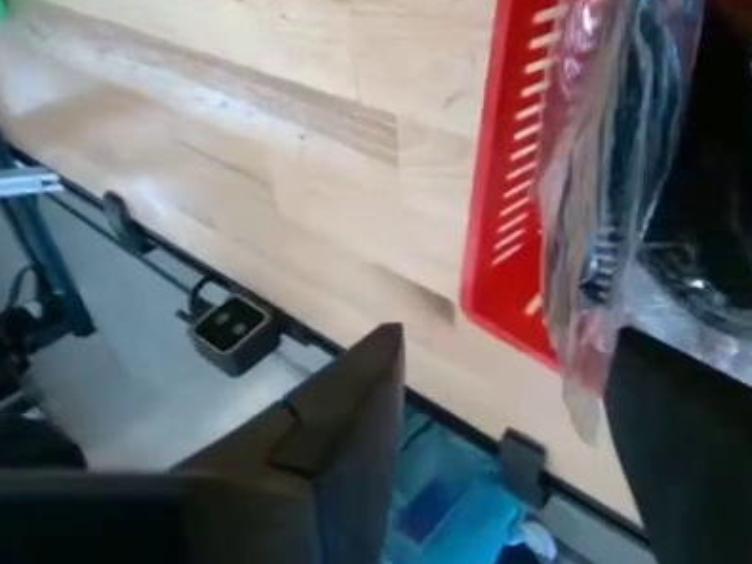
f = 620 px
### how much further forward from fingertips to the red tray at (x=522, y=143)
approx. 8.1cm

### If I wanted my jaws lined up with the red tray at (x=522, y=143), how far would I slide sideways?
1.3cm to the right

